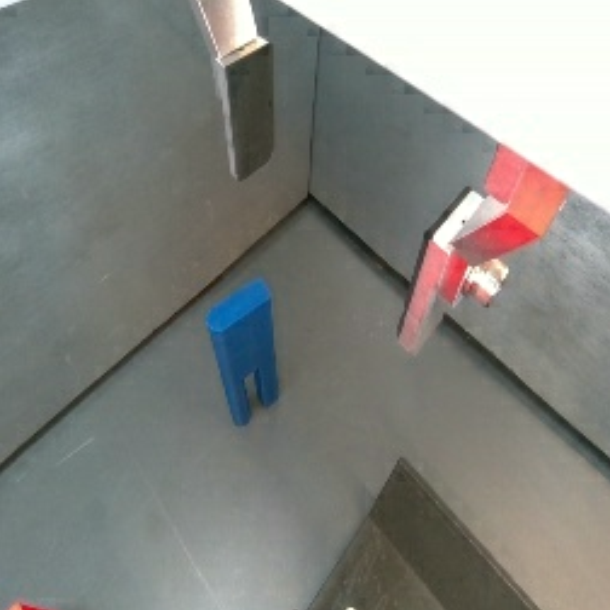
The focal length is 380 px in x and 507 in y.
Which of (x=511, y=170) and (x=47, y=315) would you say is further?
(x=47, y=315)

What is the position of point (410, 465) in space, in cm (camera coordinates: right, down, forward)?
(6.9, 7.9, 24.7)

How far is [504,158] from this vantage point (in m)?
0.092

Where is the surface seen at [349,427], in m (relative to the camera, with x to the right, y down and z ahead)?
(0.035, 0.072, 0.298)

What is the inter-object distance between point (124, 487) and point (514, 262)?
0.331m

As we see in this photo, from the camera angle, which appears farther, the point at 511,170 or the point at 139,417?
the point at 139,417

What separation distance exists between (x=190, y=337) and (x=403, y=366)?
0.187 meters

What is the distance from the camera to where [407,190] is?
1.166 ft

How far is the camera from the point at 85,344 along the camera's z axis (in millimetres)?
301

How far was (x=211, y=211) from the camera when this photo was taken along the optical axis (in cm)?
35.3

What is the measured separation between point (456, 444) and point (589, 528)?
0.094 metres

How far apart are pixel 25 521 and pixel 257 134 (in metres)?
0.277

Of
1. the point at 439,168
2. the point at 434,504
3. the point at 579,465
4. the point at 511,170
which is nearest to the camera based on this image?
the point at 511,170

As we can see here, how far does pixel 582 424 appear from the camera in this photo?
0.284 meters

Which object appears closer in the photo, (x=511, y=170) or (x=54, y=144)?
(x=511, y=170)

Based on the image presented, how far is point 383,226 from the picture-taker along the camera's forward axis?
1.203 feet

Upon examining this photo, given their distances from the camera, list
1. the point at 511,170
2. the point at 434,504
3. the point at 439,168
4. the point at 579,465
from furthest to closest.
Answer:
the point at 439,168 → the point at 579,465 → the point at 434,504 → the point at 511,170

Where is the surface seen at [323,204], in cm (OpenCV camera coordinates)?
(1.9, -7.9, 40.2)

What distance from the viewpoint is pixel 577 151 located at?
65mm

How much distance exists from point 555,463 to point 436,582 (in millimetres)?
124

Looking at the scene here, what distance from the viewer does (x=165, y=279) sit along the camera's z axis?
0.333 metres

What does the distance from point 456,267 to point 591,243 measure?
0.249m

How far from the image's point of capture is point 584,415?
28.4cm
